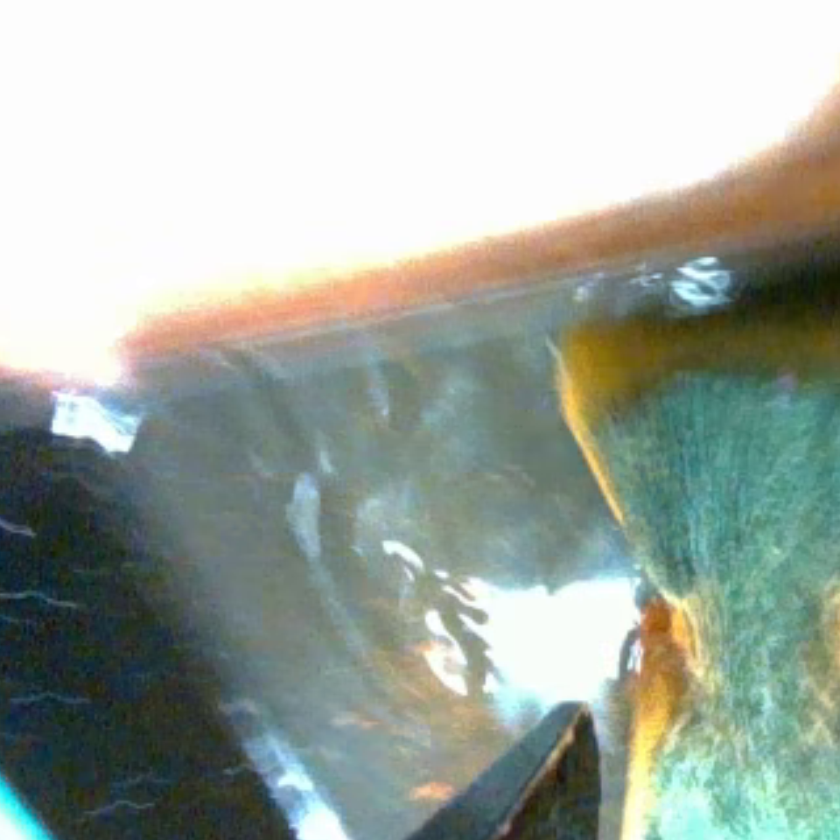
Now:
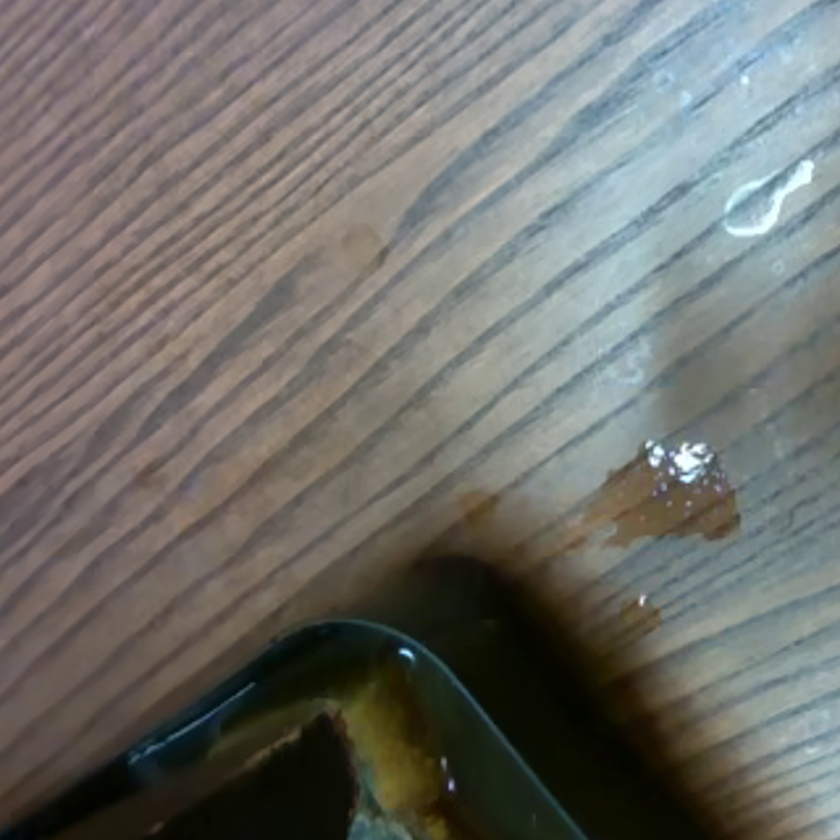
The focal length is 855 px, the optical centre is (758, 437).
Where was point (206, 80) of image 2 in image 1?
out of view
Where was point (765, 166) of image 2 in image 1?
out of view
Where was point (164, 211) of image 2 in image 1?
out of view
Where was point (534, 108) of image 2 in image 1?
out of view
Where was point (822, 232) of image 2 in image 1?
out of view
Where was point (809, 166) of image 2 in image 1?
out of view
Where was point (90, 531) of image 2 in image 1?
out of view
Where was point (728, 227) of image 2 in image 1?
out of view
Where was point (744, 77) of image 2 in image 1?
out of view
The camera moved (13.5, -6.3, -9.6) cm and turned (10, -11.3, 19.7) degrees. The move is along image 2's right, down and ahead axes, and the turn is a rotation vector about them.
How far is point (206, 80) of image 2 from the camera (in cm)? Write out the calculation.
Same point in image 1: out of view, so can't triangulate
Depth: about 18.0 cm
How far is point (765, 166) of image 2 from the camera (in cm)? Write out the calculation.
Same point in image 1: out of view, so can't triangulate
Depth: about 17.2 cm
